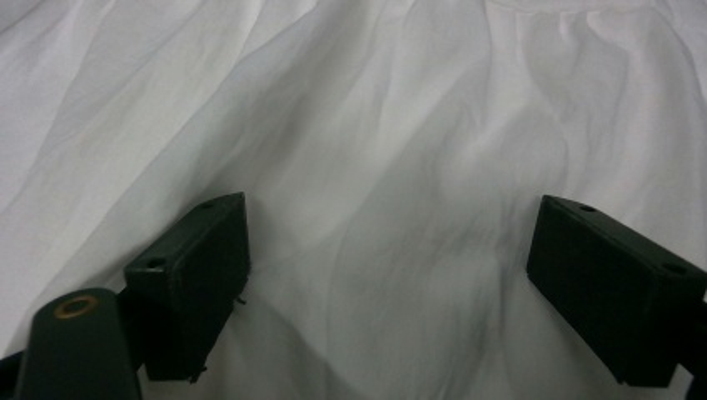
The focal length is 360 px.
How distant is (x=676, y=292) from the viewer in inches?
2.57

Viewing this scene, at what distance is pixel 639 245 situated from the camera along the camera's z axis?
7.4 cm

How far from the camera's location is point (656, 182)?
0.128 m

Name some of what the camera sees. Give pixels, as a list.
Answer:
- skirt (376, 109)

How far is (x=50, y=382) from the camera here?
0.048m

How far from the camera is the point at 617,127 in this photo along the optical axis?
144mm
